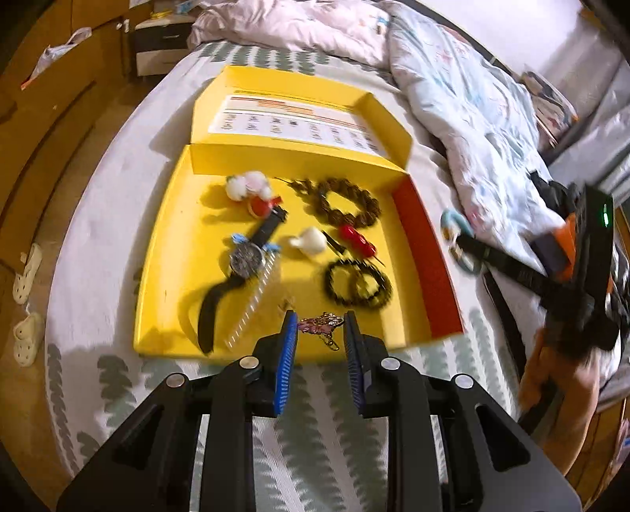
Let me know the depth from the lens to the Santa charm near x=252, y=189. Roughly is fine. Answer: 27 cm
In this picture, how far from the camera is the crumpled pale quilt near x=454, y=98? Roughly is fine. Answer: 73 cm
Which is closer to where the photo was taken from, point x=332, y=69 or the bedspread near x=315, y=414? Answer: The bedspread near x=315, y=414
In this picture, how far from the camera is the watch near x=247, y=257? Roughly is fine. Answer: 25 cm
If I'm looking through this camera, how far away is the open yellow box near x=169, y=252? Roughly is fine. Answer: 24 cm
